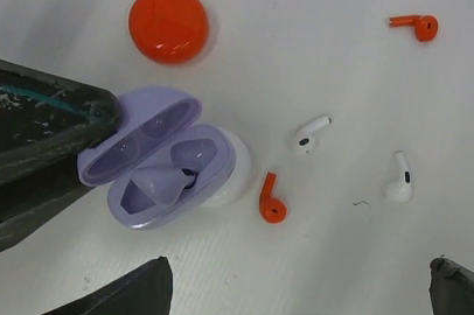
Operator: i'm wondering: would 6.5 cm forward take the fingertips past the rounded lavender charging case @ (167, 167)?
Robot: Yes.
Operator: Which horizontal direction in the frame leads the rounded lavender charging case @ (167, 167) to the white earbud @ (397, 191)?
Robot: Right.
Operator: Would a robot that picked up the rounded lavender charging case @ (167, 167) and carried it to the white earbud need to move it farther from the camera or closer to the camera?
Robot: Farther.
